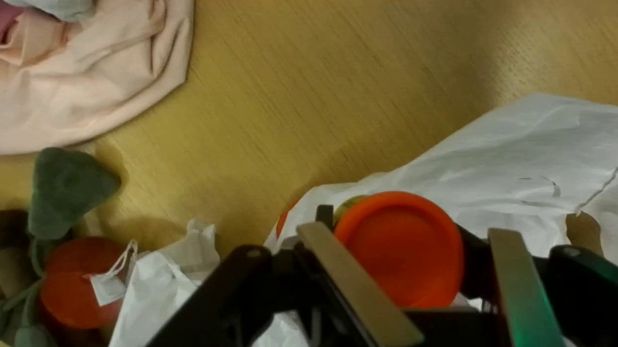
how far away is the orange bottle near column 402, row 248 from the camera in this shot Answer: Its depth is about 0.128 m.
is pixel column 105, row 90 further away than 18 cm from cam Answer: yes
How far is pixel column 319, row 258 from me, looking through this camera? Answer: It's 0.105 m away.
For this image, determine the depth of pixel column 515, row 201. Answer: Approximately 0.221 m.
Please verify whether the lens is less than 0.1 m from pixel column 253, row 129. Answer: no
